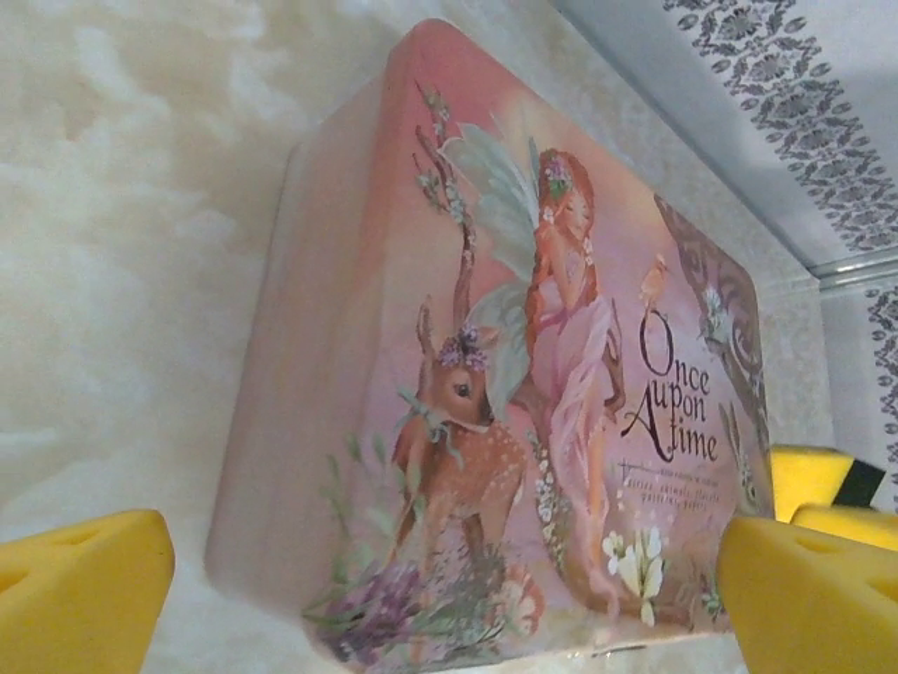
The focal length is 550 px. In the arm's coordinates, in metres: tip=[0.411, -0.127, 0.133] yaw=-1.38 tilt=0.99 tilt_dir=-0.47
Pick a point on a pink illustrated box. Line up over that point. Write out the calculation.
Pink illustrated box: at (497, 450)
Going straight down, the gripper lands at: (339, 532)
Gap right in the picture ≈ 0.048 m
Gap up in the picture ≈ 0.020 m
Picture right, in the arm's axes = (cos(yaw), sin(yaw)) = (cos(-1.38), sin(-1.38)) = (0.190, -0.982)
Picture up, in the arm's axes = (-sin(yaw), cos(yaw)) = (0.982, 0.190)
Move = gap right × picture right + gap up × picture up = 0.048 × (0.190, -0.982) + 0.020 × (0.982, 0.190) = (0.029, -0.043) m
Goal = tip + move = (0.411, -0.127) + (0.029, -0.043) = (0.440, -0.170) m
Distance to move = √(0.029² + (-0.043)²) = 0.052 m
Lined up already (within 0.02 m)? 0.052 ≥ 0.02, so no
